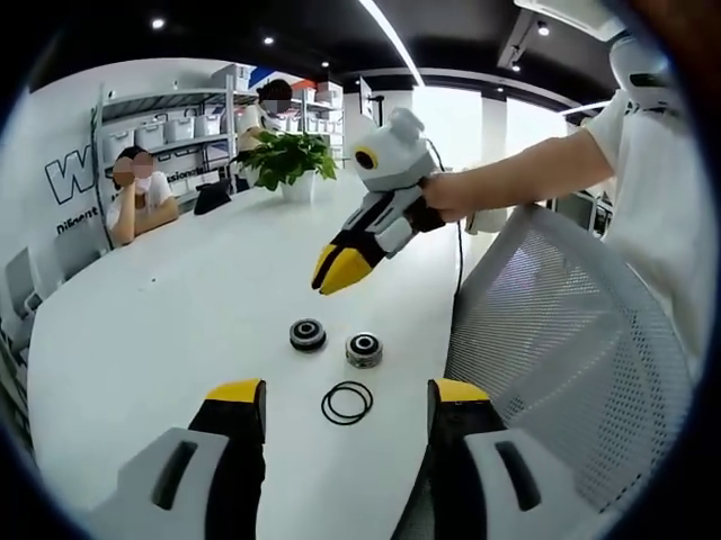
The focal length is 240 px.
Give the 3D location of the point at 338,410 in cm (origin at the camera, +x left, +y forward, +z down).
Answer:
(1.7, 20.6, 13.2)

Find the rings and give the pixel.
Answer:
[347, 402]

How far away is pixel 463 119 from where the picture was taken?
419.5 centimetres

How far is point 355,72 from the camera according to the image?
3.826 metres

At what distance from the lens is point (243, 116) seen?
122.2cm

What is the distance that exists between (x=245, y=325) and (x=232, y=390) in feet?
0.803

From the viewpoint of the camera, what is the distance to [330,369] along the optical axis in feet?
0.817

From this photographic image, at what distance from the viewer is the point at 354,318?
0.324 meters

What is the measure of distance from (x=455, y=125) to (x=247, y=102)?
4.381 metres

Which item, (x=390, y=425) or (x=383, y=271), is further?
(x=383, y=271)

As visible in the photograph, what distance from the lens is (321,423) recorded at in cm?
19.2

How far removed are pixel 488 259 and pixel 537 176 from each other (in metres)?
0.151

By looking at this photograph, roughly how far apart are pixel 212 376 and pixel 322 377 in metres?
0.136

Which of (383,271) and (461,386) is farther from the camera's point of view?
(383,271)

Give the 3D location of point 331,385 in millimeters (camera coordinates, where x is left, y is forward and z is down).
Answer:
(26, 231, 116)

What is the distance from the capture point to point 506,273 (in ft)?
0.881

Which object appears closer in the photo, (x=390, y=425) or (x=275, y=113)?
(x=390, y=425)

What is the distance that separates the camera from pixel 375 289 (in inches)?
15.09
